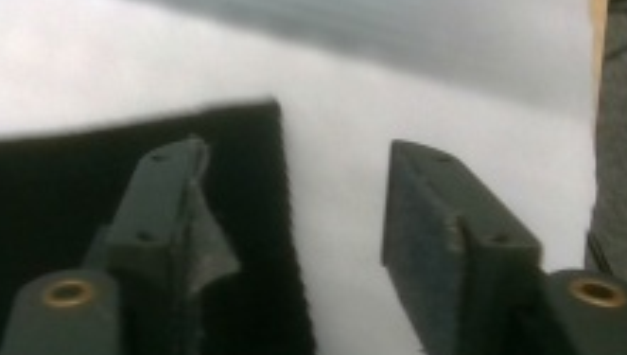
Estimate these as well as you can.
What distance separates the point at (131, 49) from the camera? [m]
Approximately 0.156 metres
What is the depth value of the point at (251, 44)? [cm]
Approximately 16.1 centimetres
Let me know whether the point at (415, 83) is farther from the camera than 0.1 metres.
Yes
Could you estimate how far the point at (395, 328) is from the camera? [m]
Approximately 0.135 metres
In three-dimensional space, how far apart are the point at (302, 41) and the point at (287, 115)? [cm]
Approximately 2.3 centimetres
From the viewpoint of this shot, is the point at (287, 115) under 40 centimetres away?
Yes
